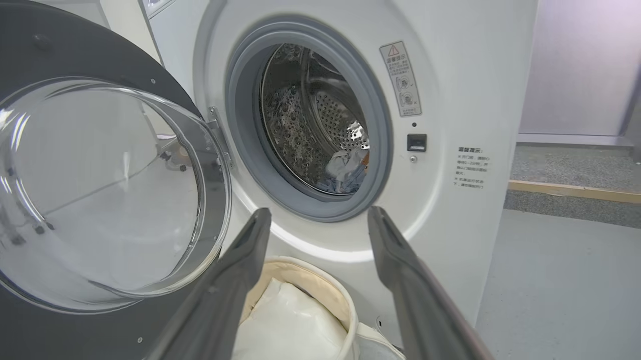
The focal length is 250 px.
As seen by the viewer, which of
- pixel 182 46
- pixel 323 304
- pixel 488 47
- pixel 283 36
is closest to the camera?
pixel 488 47

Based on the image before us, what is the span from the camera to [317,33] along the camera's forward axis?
286mm

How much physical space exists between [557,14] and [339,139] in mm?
788

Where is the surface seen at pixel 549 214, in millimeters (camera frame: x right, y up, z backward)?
(689, -111, -712)

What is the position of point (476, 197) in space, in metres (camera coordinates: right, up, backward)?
(0.166, -0.021, -0.257)

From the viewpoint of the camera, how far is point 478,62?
20.5 cm

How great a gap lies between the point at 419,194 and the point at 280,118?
460 mm

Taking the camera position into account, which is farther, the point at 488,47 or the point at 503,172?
the point at 503,172

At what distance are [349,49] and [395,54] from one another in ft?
0.181

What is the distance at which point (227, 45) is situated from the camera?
0.371 m

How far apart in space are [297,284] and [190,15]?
51.8 cm

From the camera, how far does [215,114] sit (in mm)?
466

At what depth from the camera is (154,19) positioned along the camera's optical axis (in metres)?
0.416

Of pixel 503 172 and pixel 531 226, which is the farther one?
pixel 531 226

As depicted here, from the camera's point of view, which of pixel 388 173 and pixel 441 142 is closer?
pixel 441 142

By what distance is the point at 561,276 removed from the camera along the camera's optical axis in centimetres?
54.8

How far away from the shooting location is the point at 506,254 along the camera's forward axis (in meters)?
0.633

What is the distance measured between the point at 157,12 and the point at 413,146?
47.2cm

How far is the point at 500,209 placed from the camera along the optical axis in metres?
0.251

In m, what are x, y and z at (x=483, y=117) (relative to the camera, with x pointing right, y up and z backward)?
(0.149, 0.055, -0.221)

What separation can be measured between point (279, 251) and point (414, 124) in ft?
1.343

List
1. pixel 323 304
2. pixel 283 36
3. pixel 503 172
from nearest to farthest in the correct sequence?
1. pixel 503 172
2. pixel 283 36
3. pixel 323 304

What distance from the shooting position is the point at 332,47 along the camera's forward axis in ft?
0.937
